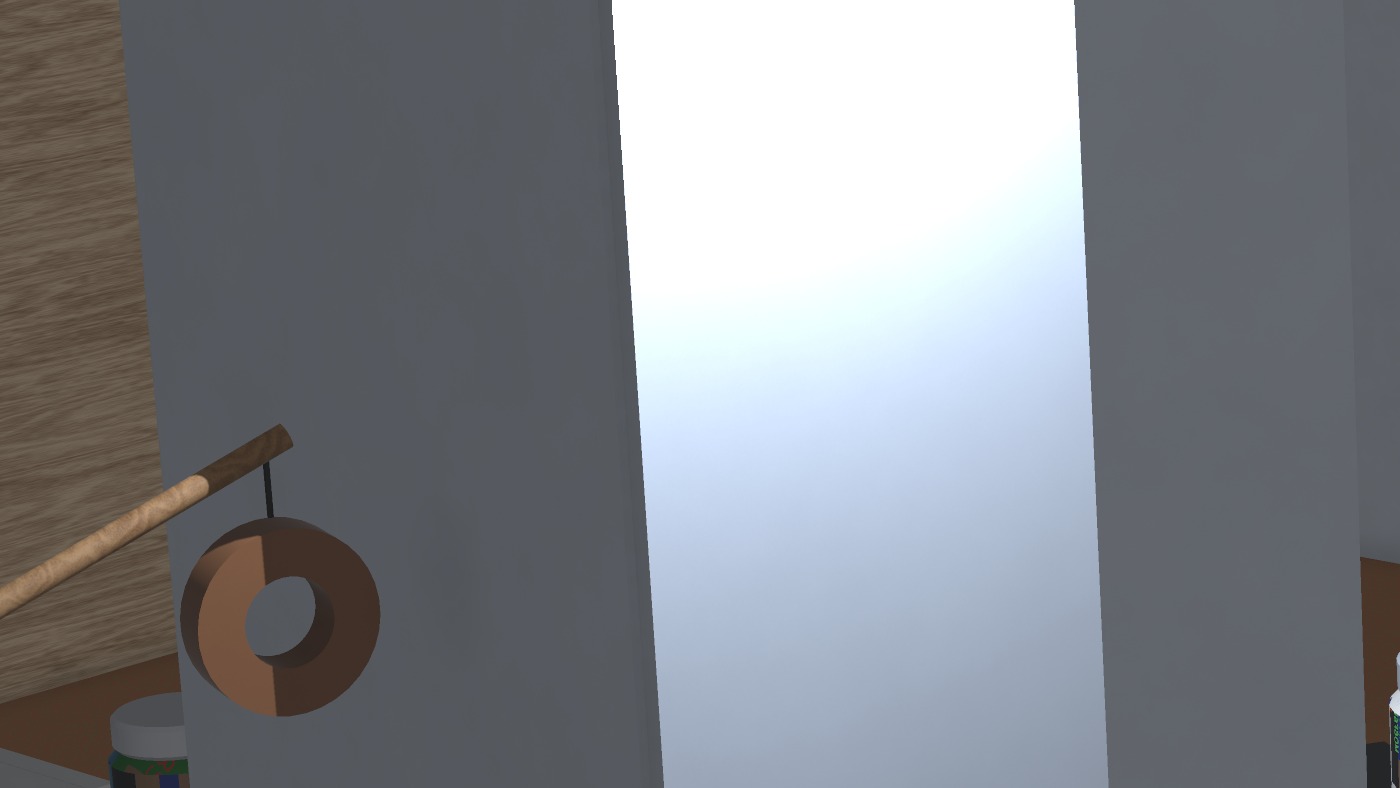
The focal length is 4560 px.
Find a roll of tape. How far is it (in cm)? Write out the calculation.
Pixel: (328, 637)
Endpoints: (196, 564), (363, 669)
Size in pixels = sqrt((363 - 196)**2 + (669 - 564)**2) = 197 px
Real size ~ 6.8 cm
Distance = focal length * real size / size in pixels = 4560 * 6.8 / 197 = 157.4 cm
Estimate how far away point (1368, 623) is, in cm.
505.3
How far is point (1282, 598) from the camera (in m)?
1.952
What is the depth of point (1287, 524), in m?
1.946
